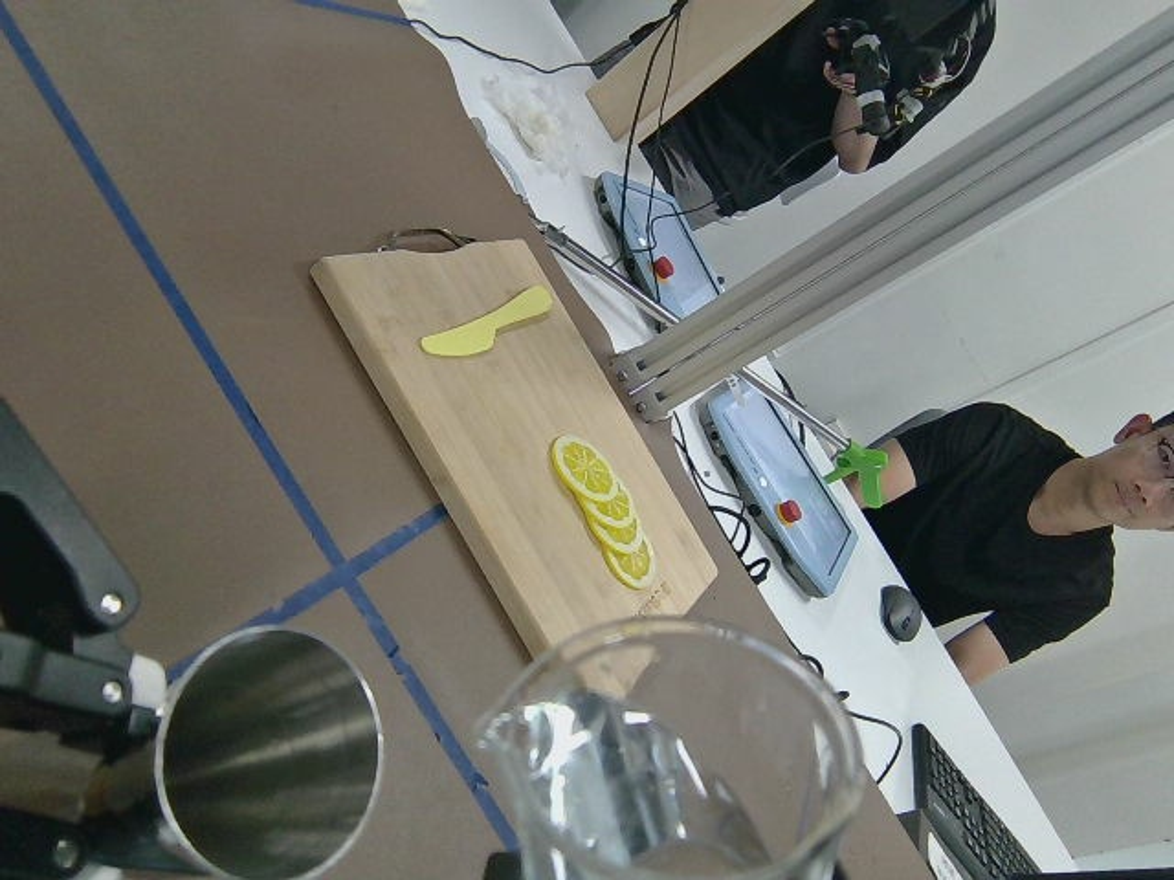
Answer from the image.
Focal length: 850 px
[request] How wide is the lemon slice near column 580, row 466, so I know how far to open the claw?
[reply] 5.9 centimeters.
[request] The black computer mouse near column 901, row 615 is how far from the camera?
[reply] 129.1 centimeters.
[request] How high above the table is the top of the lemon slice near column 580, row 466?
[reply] 2.8 centimeters.
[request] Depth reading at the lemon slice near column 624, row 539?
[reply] 61.2 centimeters.
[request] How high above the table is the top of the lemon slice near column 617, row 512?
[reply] 2.8 centimeters.
